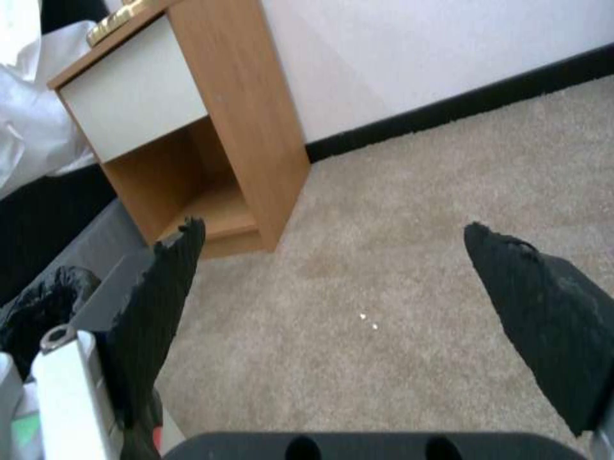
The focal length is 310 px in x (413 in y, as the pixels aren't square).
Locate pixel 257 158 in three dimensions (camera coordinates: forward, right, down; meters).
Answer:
(0.720, -0.117, -0.128)

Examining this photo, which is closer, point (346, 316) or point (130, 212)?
point (346, 316)

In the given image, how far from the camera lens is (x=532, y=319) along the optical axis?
0.088 metres

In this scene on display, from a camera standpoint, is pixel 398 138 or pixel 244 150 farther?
pixel 398 138

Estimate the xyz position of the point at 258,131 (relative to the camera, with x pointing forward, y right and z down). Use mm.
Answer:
(734, -117, -177)

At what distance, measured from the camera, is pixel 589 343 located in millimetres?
72

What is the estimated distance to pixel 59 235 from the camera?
0.770 meters

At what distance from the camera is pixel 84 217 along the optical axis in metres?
0.827

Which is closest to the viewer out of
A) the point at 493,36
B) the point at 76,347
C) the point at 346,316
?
the point at 76,347

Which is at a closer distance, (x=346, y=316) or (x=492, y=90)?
(x=346, y=316)

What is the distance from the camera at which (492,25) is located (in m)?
0.671

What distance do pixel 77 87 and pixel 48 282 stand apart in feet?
1.506

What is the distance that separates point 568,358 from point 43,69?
1031mm

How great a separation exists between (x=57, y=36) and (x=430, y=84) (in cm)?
95.5

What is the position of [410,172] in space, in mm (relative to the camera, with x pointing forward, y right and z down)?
(717, 234, -103)

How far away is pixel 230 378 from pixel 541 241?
0.517m

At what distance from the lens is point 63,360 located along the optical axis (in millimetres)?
65

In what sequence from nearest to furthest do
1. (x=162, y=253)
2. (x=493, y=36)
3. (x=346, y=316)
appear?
(x=162, y=253) → (x=346, y=316) → (x=493, y=36)

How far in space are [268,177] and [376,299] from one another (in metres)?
0.364

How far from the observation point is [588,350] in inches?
2.83

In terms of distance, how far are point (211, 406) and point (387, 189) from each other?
1.600 feet

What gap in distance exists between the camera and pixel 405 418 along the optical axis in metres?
0.382

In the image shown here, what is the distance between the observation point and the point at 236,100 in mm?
674
